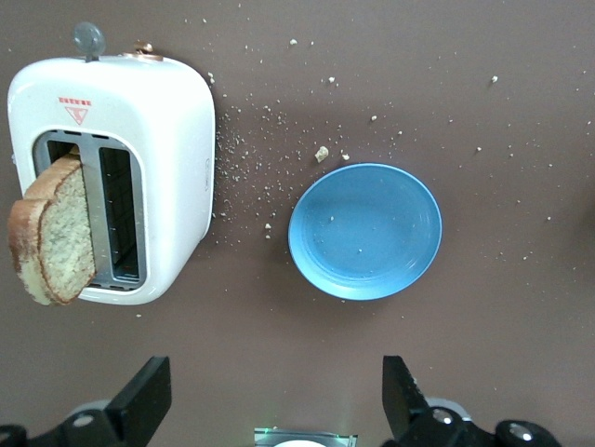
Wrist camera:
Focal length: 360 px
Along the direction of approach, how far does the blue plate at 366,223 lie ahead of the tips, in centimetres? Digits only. 32.0
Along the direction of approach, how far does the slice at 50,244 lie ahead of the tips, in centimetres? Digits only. 10.5
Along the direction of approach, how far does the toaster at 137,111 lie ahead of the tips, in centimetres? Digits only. 12.2
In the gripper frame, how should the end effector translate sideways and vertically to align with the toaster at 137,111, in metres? left by 0.115 / up by 0.141
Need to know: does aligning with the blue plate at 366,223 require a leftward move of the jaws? No
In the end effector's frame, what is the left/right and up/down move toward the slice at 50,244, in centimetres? left by 17.6 / up by 4.1
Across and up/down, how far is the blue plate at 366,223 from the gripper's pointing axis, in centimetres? right by 9.8 / up by 3.9
